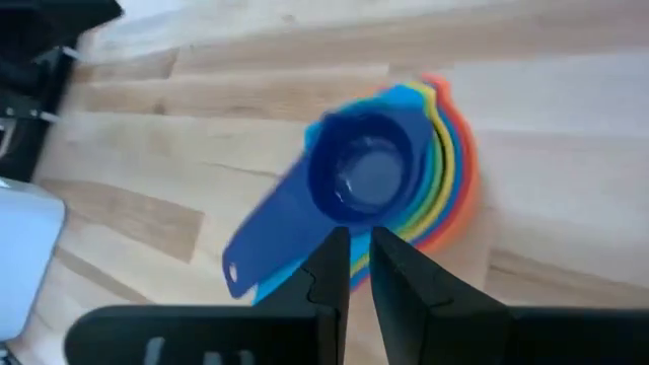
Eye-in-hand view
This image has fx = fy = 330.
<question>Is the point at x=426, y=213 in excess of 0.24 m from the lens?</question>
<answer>no</answer>
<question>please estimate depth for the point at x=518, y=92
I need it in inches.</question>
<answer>7.3 in</answer>
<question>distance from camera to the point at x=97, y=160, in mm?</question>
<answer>407 mm</answer>
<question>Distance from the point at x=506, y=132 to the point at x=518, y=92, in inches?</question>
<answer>0.9 in</answer>
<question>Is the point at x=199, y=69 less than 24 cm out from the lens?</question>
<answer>no</answer>
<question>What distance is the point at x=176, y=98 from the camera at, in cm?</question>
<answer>34.8 cm</answer>
